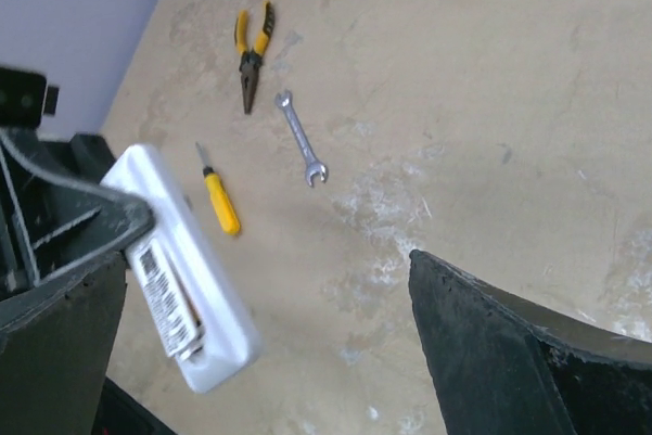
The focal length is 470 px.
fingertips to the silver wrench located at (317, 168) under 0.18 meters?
no
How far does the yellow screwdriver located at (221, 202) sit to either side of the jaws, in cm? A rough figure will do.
left by 5 centimeters
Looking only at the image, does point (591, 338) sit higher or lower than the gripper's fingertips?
lower
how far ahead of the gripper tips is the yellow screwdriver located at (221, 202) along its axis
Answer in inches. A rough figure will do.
10 inches
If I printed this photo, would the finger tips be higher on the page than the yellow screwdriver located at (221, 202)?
no
